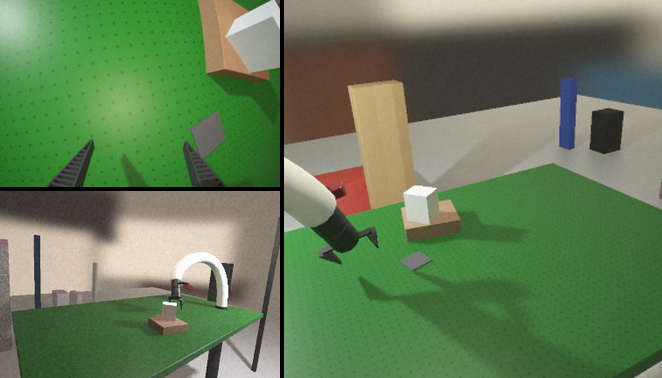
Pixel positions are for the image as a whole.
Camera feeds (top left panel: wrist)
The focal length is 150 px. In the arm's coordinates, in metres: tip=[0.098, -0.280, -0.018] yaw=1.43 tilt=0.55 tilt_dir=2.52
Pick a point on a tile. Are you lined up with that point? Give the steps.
Tile: at (208, 134)
Spot straight below the gripper: (129, 135)
Gap right in the picture ≈ 0.117 m
Gap up in the picture ≈ -0.008 m
Picture right, in the arm's axes = (cos(yaw), sin(yaw)) = (cos(1.43), sin(1.43)) = (0.140, 0.990)
Picture up, in the arm's axes = (-sin(yaw), cos(yaw)) = (-0.990, 0.140)
Move = gap right · picture right + gap up · picture up = 0.117 · (0.140, 0.990) + (-0.008) · (-0.990, 0.140) = (0.024, 0.115) m
Goal = tip + move = (0.098, -0.280) + (0.024, 0.115) = (0.122, -0.165) m
Length of the move = √(0.024² + 0.115²) = 0.117 m
Lined up (within 0.02 m)? 0.117 ≥ 0.02, so no
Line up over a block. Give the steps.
Block: at (263, 39)
Spot straight below the gripper: (129, 135)
Gap right in the picture ≈ 0.139 m
Gap up in the picture ≈ 0.114 m
Picture right, in the arm's axes = (cos(yaw), sin(yaw)) = (cos(1.43), sin(1.43)) = (0.140, 0.990)
Picture up, in the arm's axes = (-sin(yaw), cos(yaw)) = (-0.990, 0.140)
Move = gap right · picture right + gap up · picture up = 0.139 · (0.140, 0.990) + 0.114 · (-0.990, 0.140) = (-0.093, 0.154) m
Goal = tip + move = (0.098, -0.280) + (-0.093, 0.154) = (0.005, -0.126) m
Length of the move = √((-0.093)² + 0.154²) = 0.180 m
Lined up before moving (within 0.02 m)? 0.180 ≥ 0.02, so no
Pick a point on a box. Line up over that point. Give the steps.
Box: at (219, 45)
Spot straight below the gripper: (129, 135)
Gap right in the picture ≈ 0.113 m
Gap up in the picture ≈ 0.115 m
Picture right, in the arm's axes = (cos(yaw), sin(yaw)) = (cos(1.43), sin(1.43)) = (0.140, 0.990)
Picture up, in the arm's axes = (-sin(yaw), cos(yaw)) = (-0.990, 0.140)
Move = gap right · picture right + gap up · picture up = 0.113 · (0.140, 0.990) + 0.115 · (-0.990, 0.140) = (-0.098, 0.128) m
Goal = tip + move = (0.098, -0.280) + (-0.098, 0.128) = (0.000, -0.152) m
Length of the move = √((-0.098)² + 0.128²) = 0.161 m
Lined up before moving (within 0.02 m)? 0.161 ≥ 0.02, so no
